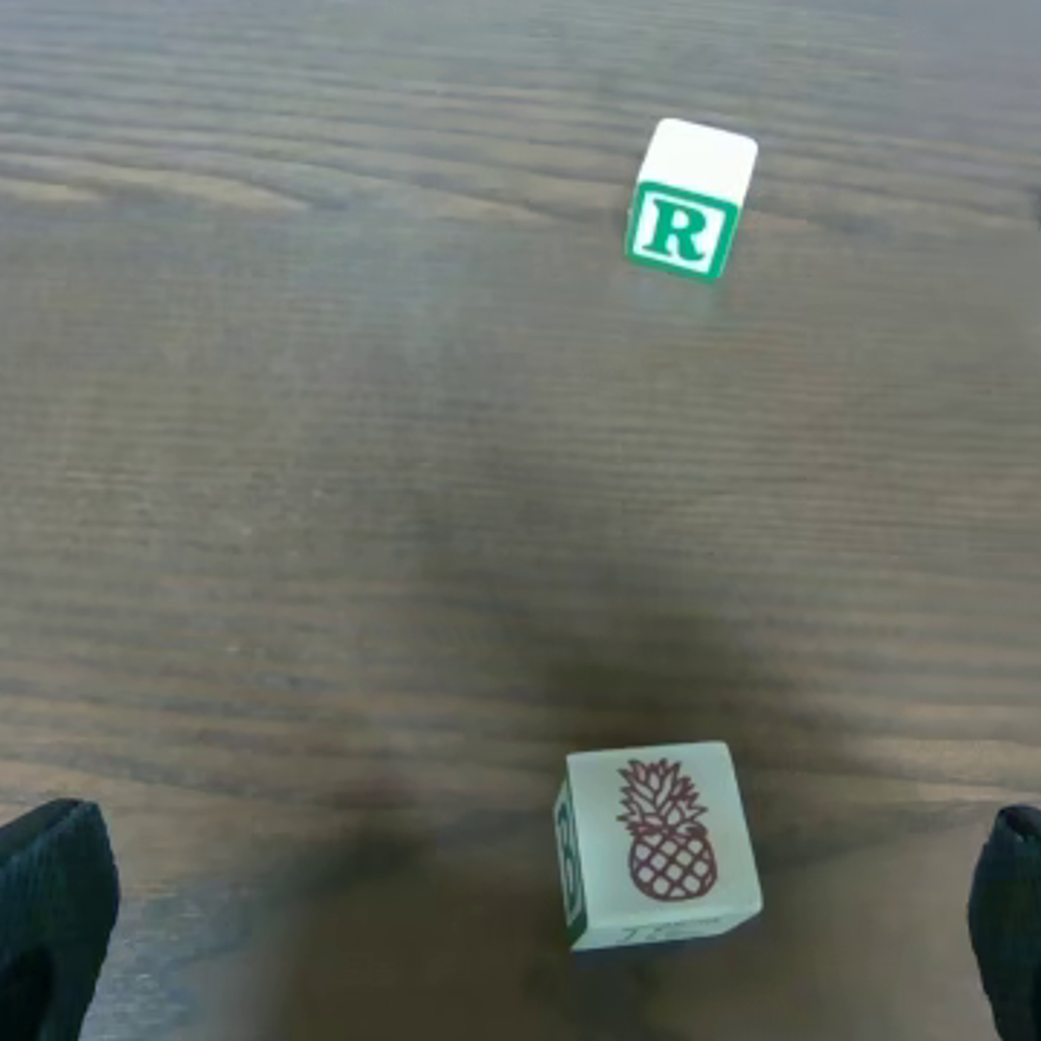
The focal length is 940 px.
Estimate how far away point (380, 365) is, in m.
0.250
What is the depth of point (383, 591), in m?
0.214
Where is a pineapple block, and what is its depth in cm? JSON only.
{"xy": [660, 880], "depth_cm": 15.6}
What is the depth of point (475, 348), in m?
0.257
